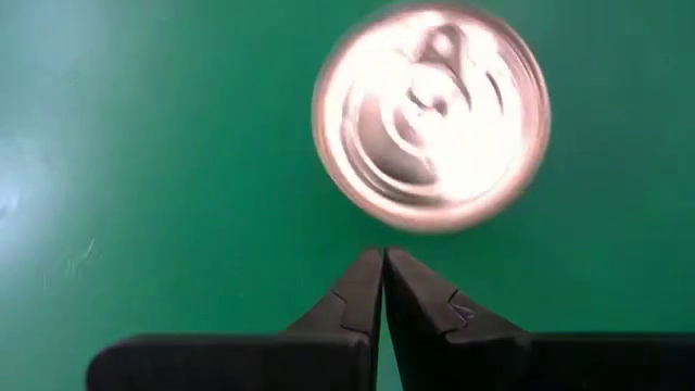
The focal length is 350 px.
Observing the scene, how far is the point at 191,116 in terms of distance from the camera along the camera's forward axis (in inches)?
7.45

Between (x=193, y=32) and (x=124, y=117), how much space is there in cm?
6.1

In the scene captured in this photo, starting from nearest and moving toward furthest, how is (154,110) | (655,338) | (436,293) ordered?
(655,338)
(436,293)
(154,110)

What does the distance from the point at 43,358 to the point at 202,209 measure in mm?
129

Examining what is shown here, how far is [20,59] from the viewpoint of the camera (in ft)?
0.657

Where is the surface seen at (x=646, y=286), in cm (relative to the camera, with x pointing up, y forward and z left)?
(-4.1, 16.4, -14.0)

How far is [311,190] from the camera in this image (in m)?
0.182

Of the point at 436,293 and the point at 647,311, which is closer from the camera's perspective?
the point at 436,293

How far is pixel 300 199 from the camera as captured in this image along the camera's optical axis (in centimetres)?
18.3

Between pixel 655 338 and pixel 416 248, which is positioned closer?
pixel 655 338

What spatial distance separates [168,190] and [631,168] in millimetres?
234

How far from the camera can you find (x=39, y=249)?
199 mm

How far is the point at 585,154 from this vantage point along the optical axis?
167 mm

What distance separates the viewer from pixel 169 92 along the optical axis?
0.191 metres

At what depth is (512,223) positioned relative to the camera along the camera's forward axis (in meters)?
0.170

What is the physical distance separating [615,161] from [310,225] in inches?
5.95

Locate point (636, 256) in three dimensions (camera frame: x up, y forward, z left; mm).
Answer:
(-28, 165, -136)

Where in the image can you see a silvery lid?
(431,120)
